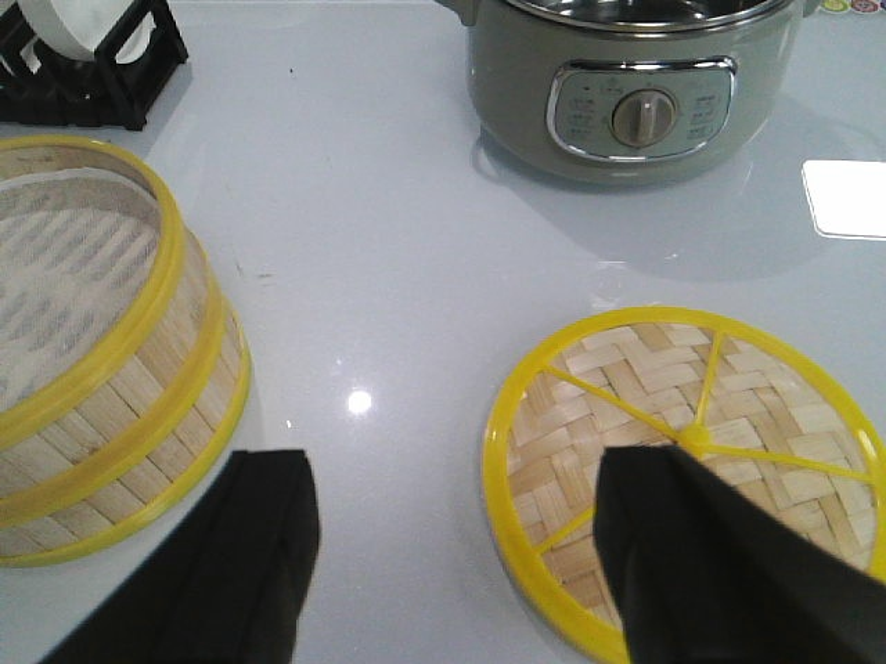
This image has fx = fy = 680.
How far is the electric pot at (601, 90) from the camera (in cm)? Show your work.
Actual span ≈ 21.9 cm
Edges: (471, 91), (777, 91)
Span in pixels = 777 − 471 = 306 px
Depth = focal length × actual span ÷ span in pixels = 680 × 21.9 ÷ 306 = 48.7 cm
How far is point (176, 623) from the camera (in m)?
0.072
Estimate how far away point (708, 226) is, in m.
0.506
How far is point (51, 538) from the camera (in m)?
0.362
